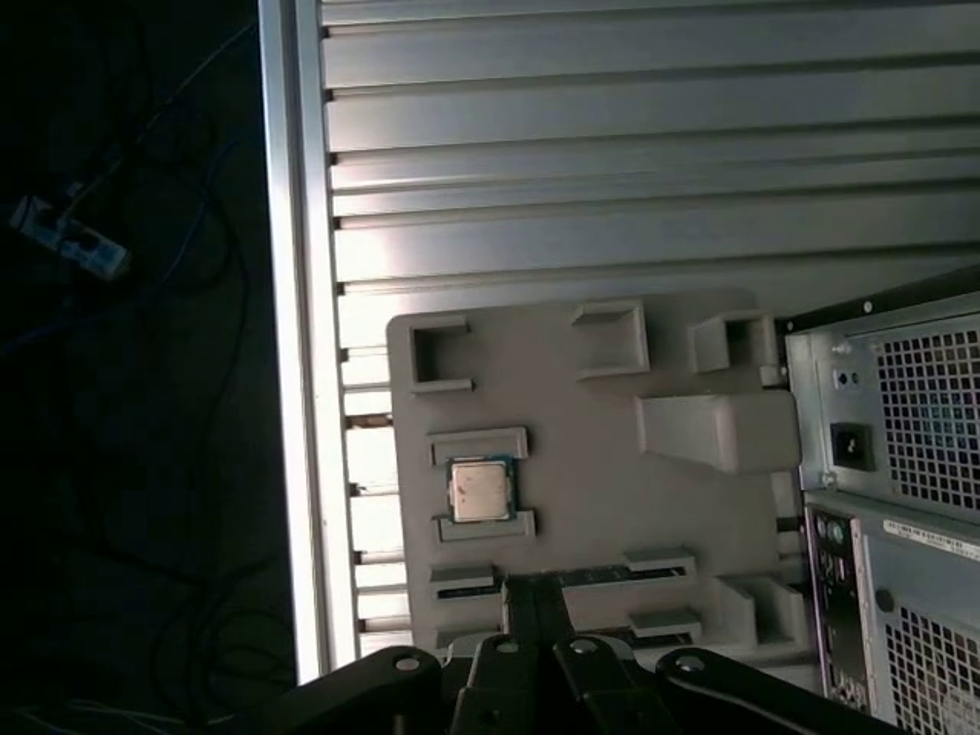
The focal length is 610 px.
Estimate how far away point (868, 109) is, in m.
0.372
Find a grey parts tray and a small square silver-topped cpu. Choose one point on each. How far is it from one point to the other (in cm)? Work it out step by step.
Grey parts tray: at (659, 527), depth ≈ 35.3 cm
Small square silver-topped cpu: at (481, 481), depth ≈ 33.8 cm
Difference across the image ≈ 10.8 cm
Depth difference = 35.3 − 33.8 = 1.5 cm
Distance = √(difference across the image² + depth difference²) = √(10.8² + 1.5²) = 10.9 cm
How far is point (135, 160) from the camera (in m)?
1.194
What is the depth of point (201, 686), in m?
1.169
